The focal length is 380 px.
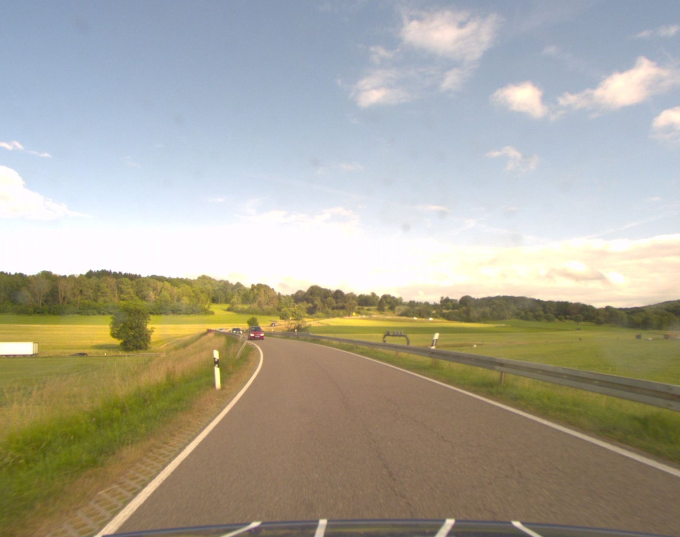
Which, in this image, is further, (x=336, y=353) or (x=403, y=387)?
(x=336, y=353)

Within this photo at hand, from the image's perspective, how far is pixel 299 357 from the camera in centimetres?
2017

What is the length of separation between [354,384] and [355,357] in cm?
848

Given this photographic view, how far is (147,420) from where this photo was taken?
656cm

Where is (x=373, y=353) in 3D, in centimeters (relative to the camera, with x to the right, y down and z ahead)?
(173, 452, 1977)

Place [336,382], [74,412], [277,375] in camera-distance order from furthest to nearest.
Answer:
[277,375], [336,382], [74,412]

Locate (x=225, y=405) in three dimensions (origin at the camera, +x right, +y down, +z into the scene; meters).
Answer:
(-2.60, 3.06, 7.97)

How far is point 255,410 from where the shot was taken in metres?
7.51

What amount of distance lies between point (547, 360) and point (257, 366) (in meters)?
62.0

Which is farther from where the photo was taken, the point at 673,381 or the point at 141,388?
the point at 673,381

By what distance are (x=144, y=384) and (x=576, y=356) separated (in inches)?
3142

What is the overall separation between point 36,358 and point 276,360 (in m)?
80.9

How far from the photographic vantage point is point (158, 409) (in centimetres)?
798

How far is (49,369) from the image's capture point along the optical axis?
5513 cm

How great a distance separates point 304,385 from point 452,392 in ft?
13.5

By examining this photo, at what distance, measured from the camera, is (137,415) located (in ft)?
22.7

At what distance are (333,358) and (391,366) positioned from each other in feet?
16.4

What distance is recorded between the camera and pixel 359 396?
862 cm

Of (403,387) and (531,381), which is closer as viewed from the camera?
(531,381)

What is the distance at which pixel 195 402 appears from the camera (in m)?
8.28

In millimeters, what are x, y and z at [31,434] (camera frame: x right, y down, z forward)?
(-4672, 2464, 5140)

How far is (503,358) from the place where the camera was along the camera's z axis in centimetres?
6709

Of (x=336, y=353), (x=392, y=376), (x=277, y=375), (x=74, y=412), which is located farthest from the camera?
(x=336, y=353)
